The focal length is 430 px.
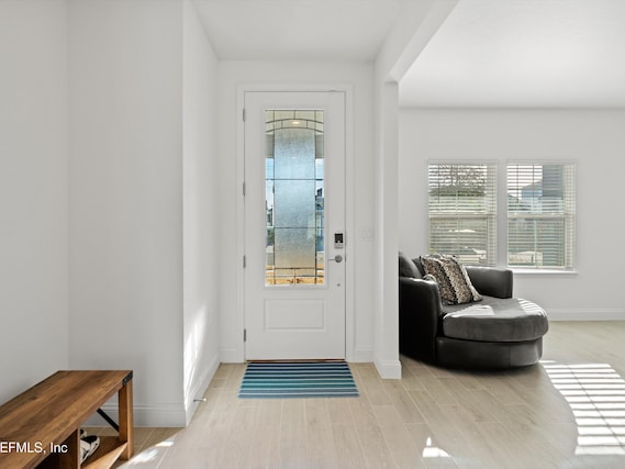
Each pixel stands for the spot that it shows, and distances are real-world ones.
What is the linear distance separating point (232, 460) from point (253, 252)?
74.3 inches

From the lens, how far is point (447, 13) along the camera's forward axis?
222 centimetres

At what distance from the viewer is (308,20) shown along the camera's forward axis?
9.84ft

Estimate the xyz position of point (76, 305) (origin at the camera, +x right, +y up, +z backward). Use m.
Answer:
(-1.39, -0.42, -2.50)

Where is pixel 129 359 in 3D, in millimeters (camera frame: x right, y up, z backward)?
(-1081, -738, -2515)

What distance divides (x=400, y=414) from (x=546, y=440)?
0.79 meters

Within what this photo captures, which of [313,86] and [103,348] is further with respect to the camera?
[313,86]

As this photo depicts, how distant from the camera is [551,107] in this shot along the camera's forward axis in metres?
5.23

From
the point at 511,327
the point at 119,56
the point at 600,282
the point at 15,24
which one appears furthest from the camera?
the point at 600,282

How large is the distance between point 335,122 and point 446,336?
6.62 ft

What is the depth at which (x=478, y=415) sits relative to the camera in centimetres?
270

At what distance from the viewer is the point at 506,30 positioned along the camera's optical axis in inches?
125

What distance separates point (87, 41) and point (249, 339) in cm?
253

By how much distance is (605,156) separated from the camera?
5421mm

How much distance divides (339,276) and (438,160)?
2.31 m

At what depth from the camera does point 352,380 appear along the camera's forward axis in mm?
3315

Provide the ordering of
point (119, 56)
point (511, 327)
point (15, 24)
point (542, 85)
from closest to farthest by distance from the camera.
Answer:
point (15, 24) < point (119, 56) < point (511, 327) < point (542, 85)

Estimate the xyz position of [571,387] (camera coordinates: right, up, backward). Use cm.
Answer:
(188, -111, -322)

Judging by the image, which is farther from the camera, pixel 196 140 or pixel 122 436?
pixel 196 140

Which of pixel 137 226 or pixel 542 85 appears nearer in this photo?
pixel 137 226

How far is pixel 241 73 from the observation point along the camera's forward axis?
3.71 meters

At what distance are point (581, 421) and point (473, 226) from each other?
295cm

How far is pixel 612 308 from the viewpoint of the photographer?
17.9 ft
